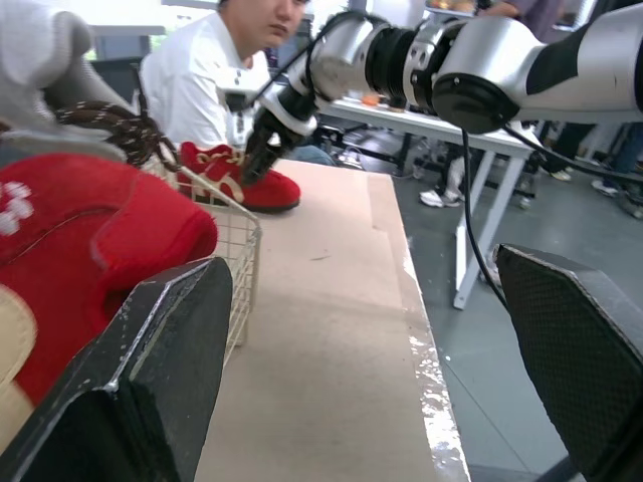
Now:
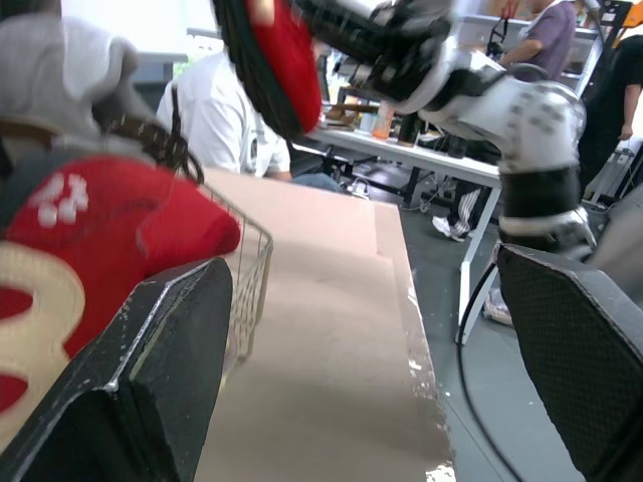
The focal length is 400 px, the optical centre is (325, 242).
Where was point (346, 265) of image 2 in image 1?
[340, 242]
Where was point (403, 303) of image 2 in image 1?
[401, 278]
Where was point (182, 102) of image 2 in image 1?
[159, 79]
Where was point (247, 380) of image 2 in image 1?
[244, 370]
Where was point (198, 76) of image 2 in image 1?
[174, 50]
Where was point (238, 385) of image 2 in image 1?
[235, 376]
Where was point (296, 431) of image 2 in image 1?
[298, 420]
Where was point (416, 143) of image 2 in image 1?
[406, 108]
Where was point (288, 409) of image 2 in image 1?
[288, 397]
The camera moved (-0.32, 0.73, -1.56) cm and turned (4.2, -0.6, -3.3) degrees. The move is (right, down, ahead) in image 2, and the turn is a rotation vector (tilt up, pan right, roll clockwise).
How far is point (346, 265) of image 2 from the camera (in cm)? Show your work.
In image 1: (340, 242)
Lens distortion: small
Without the rotation = (340, 242) rotated by (-4.2, 0.6, 3.3) degrees = (343, 272)
Disparity in y = 272 - 265 = 7 px, too small to triangulate
Depth ≈ 48.9 cm
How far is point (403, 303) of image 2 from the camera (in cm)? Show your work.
In image 1: (401, 278)
Lens distortion: small
Without the rotation = (401, 278) rotated by (-4.2, 0.6, 3.3) degrees = (403, 312)
Disparity in y = 312 - 303 = 9 px, too small to triangulate
Depth ≈ 43.7 cm
